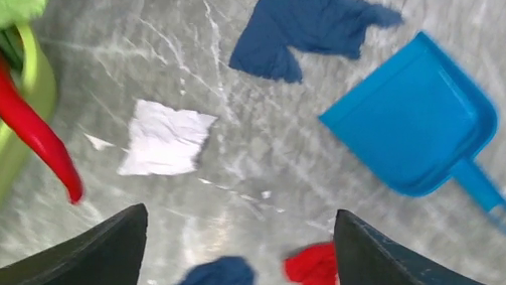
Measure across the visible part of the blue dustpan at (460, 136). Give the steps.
True span ≈ 10.8 cm
Edge pixels: (404, 194), (492, 105)
Span in the image = √((492 − 404)² + (194 − 105)²) = 125 px
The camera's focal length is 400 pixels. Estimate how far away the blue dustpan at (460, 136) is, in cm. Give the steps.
Depth = focal length × true span / span in the image = 400 × 10.8 / 125 = 34.6 cm
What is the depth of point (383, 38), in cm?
36.3
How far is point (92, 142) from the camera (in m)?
0.36
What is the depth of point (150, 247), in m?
0.35
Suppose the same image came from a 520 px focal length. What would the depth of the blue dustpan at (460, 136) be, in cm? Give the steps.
Depth = focal length × true span / span in the image = 520 × 10.8 / 125 = 44.9 cm
